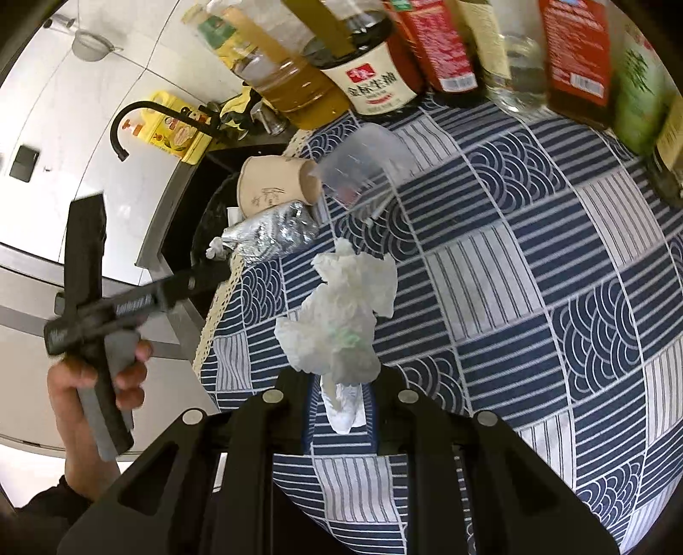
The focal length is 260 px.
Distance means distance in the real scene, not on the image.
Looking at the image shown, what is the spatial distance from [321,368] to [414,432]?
1.72 inches

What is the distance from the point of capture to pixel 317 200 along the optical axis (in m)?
0.28

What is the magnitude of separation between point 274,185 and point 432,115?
18.6cm

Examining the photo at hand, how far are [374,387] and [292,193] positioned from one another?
21.3 cm

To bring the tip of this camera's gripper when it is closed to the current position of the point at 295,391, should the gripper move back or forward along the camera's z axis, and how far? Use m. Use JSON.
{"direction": "back", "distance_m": 0.046}

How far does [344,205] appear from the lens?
9.96 inches

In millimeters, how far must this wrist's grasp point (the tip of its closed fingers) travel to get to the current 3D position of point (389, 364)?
82

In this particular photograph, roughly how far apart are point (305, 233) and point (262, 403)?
0.19 meters

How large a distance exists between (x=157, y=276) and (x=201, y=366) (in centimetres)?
37.5

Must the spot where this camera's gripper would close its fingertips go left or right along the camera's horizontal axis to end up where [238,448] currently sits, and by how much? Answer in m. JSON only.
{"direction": "left", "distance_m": 0.026}

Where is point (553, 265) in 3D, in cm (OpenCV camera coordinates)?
(15.3, -1.2, 14.1)

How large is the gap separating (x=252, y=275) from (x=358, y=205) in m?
0.16

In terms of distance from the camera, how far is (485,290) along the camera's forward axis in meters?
0.17

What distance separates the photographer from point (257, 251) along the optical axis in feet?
0.87

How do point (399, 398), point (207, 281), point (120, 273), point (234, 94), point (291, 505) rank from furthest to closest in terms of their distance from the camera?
point (120, 273), point (234, 94), point (291, 505), point (207, 281), point (399, 398)

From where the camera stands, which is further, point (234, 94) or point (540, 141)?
point (234, 94)

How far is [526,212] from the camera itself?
0.519 ft

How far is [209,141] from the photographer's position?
0.58 metres

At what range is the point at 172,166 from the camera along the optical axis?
23.49 inches

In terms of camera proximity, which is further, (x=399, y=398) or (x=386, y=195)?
(x=386, y=195)

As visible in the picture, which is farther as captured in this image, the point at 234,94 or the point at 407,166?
the point at 234,94

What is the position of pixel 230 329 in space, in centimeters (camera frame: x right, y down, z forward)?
(-14.2, 6.1, 31.9)

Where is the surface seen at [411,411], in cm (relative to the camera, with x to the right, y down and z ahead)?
(2.1, 3.8, 6.8)

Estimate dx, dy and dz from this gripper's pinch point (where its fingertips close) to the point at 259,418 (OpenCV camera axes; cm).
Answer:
(-2.4, 0.2, -6.4)

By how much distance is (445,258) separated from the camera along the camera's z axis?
0.626 feet

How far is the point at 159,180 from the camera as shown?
58.6cm

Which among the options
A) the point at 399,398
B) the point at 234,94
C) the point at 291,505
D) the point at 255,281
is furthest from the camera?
the point at 234,94
